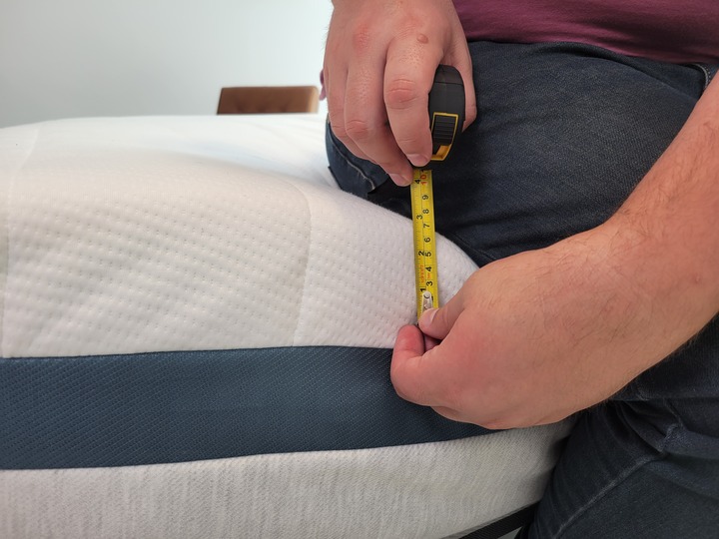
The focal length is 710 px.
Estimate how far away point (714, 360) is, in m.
0.439
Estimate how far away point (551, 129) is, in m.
0.479
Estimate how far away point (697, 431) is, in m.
0.454
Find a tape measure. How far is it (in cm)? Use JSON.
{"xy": [423, 181], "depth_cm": 50.4}
